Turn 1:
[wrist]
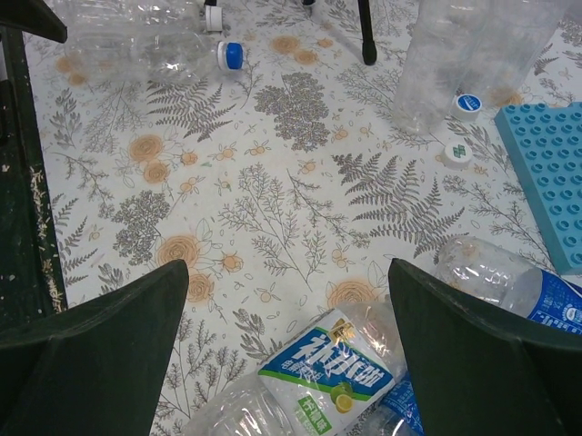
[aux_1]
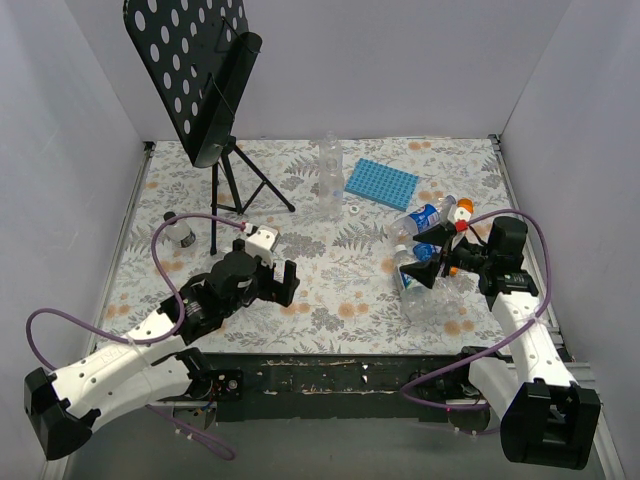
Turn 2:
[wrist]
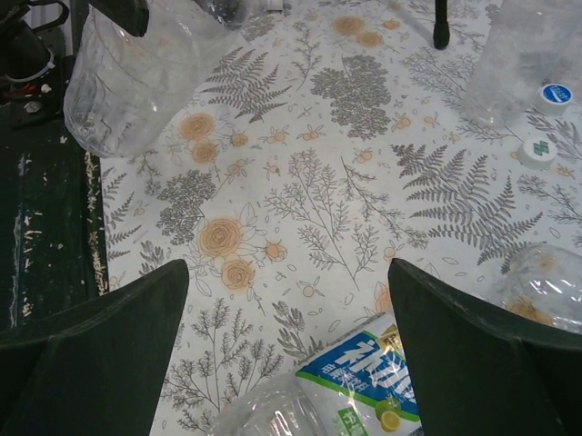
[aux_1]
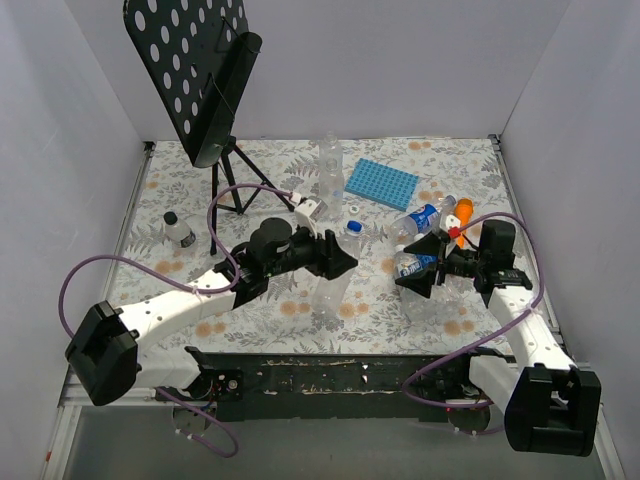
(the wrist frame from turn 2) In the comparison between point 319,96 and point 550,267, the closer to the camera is point 550,267.
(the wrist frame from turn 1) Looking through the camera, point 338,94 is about 439 mm away.
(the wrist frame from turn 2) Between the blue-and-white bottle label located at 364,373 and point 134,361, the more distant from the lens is the blue-and-white bottle label located at 364,373.
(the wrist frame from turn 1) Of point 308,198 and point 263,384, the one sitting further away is point 308,198.
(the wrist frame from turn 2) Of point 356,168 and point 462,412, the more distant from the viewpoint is point 356,168.
